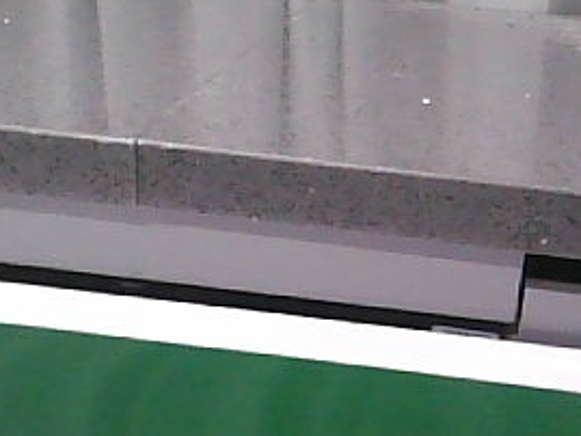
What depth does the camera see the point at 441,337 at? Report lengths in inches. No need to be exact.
24
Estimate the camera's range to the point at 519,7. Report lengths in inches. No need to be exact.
45
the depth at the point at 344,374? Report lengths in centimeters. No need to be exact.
41
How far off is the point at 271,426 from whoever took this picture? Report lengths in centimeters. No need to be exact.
38
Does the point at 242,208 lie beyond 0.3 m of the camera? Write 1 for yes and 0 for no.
1
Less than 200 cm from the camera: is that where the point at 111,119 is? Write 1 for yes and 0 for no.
1
